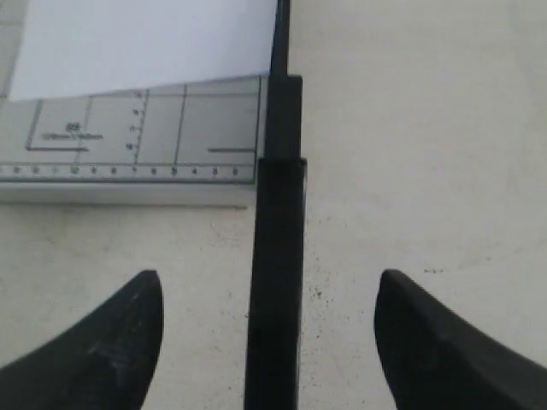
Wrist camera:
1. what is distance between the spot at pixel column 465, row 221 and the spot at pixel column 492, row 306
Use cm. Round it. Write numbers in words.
Four centimetres
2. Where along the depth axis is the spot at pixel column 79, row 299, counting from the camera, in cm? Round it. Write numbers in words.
Twenty-two centimetres
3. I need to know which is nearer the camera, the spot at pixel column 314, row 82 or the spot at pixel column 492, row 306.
The spot at pixel column 492, row 306
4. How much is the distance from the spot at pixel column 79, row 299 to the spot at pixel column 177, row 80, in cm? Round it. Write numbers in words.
Thirteen centimetres
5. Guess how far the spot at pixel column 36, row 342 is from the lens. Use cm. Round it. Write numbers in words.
Twenty-two centimetres
